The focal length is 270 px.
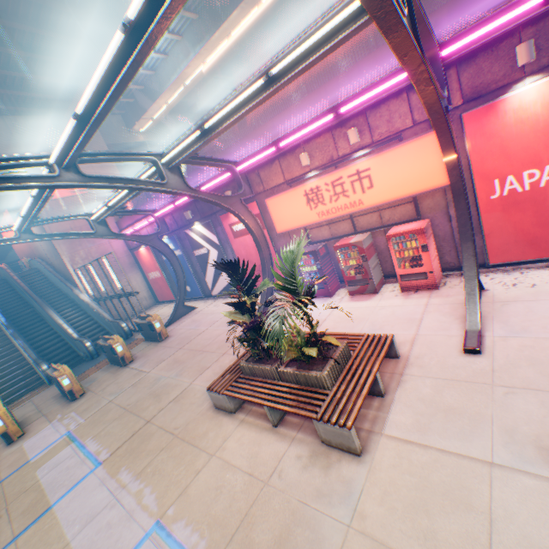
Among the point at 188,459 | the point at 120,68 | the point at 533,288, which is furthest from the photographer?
the point at 533,288

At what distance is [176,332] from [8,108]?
1770 cm

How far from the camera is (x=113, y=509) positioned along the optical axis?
5.26 meters

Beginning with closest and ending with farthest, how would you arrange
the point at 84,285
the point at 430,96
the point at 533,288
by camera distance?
the point at 430,96 < the point at 533,288 < the point at 84,285

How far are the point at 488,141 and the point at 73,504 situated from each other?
12889mm

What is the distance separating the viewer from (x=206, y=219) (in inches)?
590

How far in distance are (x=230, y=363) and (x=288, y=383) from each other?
358 centimetres

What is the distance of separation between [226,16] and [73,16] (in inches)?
286

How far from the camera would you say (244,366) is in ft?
22.4

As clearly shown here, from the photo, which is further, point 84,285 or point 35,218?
point 84,285

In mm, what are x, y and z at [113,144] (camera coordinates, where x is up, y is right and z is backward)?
(10482, -12973, -22141)

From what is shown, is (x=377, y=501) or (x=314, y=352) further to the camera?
(x=314, y=352)

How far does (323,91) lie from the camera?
902 centimetres

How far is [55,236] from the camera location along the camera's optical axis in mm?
12172

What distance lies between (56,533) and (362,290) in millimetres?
9819

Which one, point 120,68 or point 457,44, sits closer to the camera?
point 120,68

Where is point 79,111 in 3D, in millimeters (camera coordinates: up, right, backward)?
(2886, -3446, -4848)

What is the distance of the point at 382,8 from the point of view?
345 cm

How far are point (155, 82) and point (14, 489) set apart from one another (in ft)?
74.1

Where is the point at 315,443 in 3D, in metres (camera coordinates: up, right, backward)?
(-3.09, 0.74, -5.00)

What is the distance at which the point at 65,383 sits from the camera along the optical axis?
10320 millimetres

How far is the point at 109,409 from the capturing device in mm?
9016

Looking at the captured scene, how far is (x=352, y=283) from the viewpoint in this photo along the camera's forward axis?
10172mm
